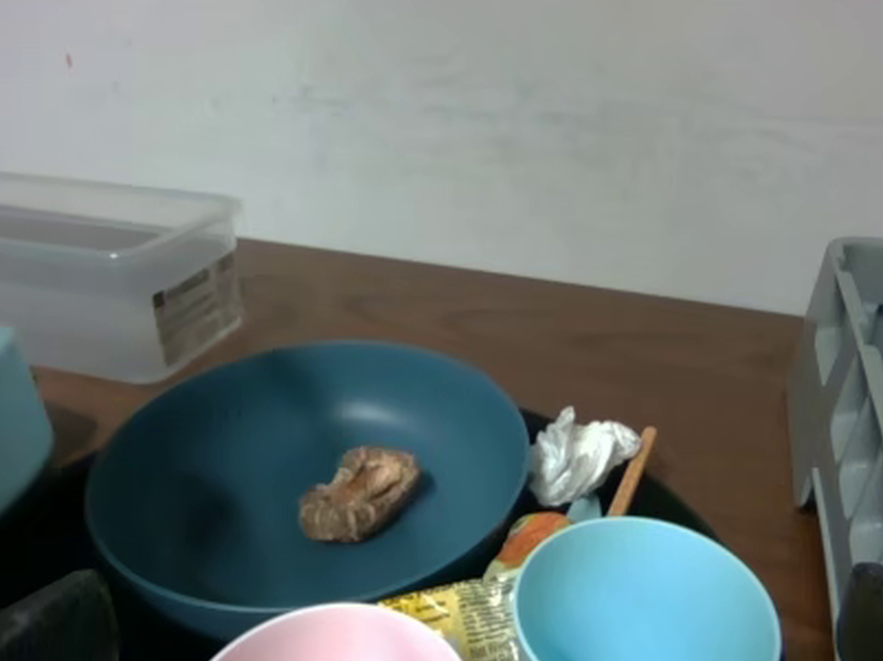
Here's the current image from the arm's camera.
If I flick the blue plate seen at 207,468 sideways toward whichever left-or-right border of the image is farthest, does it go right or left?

Right

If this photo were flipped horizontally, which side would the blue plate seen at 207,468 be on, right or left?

Right

